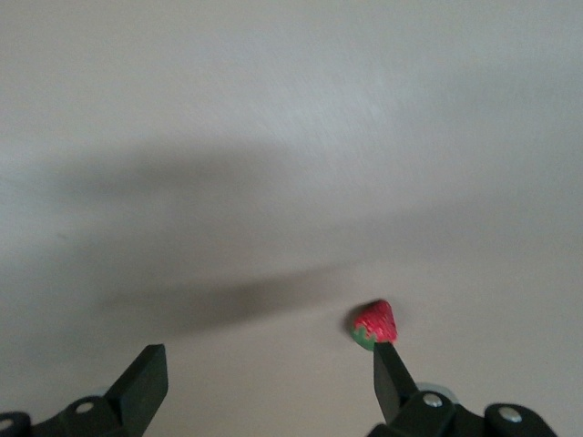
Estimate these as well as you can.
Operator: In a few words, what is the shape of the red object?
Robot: Roughly conical, with a rounded tip
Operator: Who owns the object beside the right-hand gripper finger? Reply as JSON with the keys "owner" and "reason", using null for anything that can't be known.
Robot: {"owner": null, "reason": "The photo can't show who owns the object."}
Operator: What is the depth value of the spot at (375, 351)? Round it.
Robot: 14 cm from the camera.
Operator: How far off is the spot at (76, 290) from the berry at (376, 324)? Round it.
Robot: I'd say 21 cm.
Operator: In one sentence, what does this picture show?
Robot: A red strawberry with a green top lies on a plain pale surface, next to one of the two black gripper fingers at the bottom of the view.
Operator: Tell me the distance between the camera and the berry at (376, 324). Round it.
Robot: Close to 25 cm.
